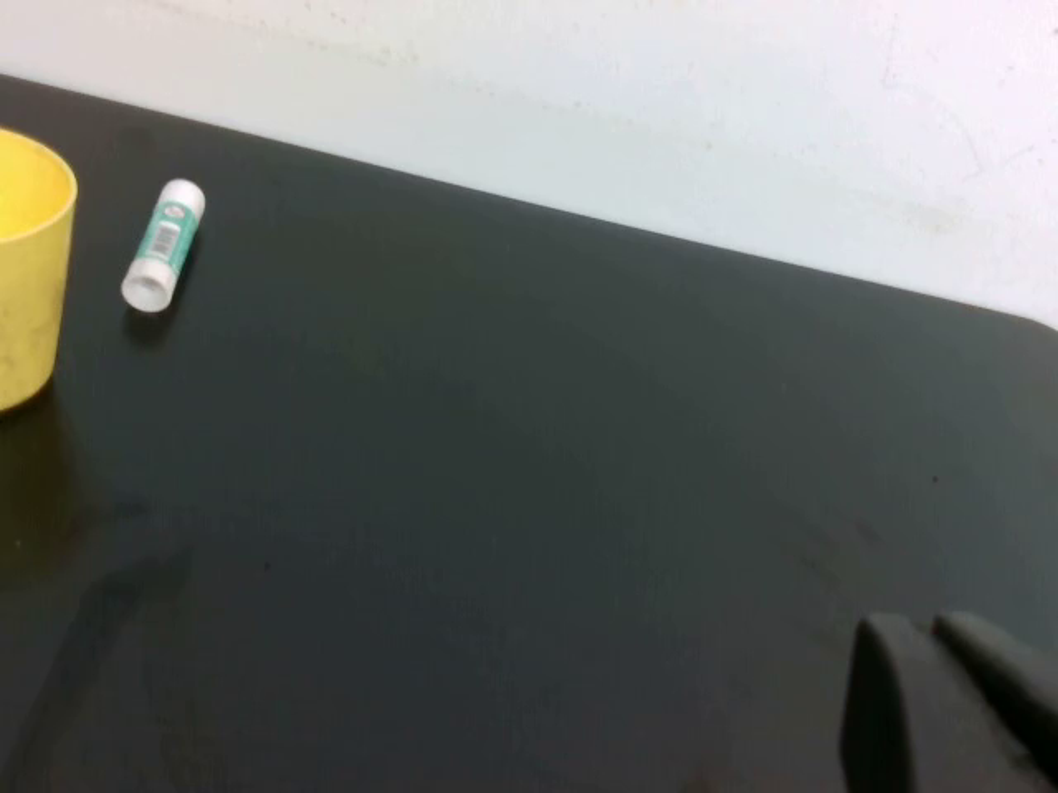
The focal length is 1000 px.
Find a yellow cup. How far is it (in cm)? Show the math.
Location: (38, 185)
Edges: (38, 144), (38, 389)
Size in the image = 389 - 144 = 245 px
Real size ≈ 9.2 cm
Depth = focal length * real size / size in the image = 1000 * 9.2 / 245 = 37.6 cm
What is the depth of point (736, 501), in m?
0.46
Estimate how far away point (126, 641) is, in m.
0.32
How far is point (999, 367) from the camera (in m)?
0.63
